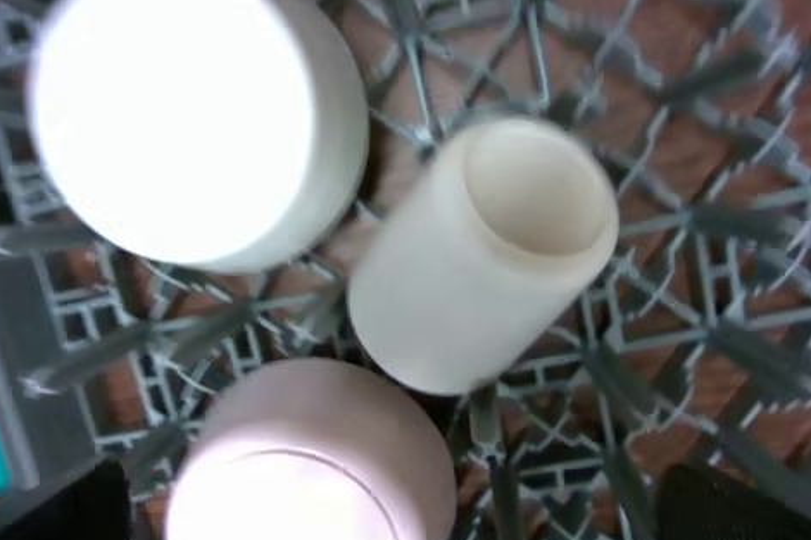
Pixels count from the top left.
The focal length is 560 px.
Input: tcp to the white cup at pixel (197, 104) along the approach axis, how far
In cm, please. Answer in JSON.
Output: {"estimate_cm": 10.9}
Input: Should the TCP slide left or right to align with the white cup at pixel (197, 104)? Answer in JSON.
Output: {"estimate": "left"}
